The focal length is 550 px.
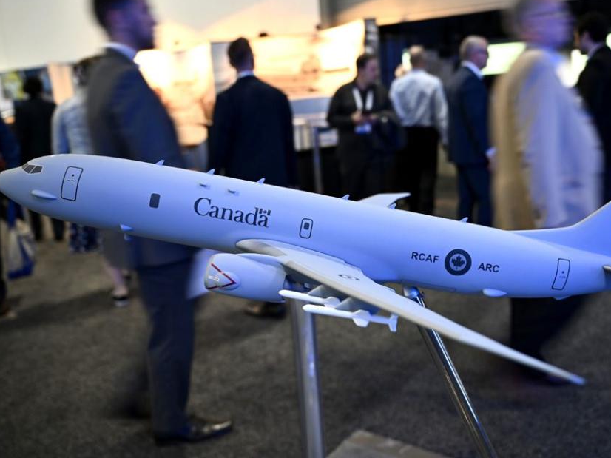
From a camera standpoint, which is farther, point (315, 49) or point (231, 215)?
point (315, 49)

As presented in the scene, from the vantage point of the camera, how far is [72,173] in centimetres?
133

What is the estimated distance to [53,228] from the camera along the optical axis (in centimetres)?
649

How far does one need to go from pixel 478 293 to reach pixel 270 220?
1.66 feet

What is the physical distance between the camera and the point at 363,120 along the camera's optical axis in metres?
4.30

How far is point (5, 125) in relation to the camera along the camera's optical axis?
3.26 meters

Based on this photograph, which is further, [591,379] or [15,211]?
[15,211]

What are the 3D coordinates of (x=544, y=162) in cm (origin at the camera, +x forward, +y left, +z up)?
(186, -81, 23)

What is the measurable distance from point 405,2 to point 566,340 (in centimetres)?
517

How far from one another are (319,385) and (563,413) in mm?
1560

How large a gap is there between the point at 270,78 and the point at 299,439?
206 inches

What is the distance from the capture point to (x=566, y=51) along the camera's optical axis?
5.16 m

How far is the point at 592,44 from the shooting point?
3.19m

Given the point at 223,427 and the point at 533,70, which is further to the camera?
the point at 223,427

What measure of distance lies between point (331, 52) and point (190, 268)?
5556 millimetres

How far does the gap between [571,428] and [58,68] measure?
8153mm

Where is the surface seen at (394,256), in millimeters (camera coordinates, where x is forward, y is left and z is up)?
(1226, -199, -61)

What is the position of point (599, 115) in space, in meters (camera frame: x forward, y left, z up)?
(2.90, -1.58, 0.61)

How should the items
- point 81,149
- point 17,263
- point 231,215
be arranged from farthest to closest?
point 17,263 → point 81,149 → point 231,215

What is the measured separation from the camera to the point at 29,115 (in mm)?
3153

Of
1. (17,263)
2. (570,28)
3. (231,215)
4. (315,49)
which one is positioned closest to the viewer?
(231,215)

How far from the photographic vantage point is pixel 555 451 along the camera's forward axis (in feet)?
7.69

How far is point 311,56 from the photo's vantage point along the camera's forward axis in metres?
7.12
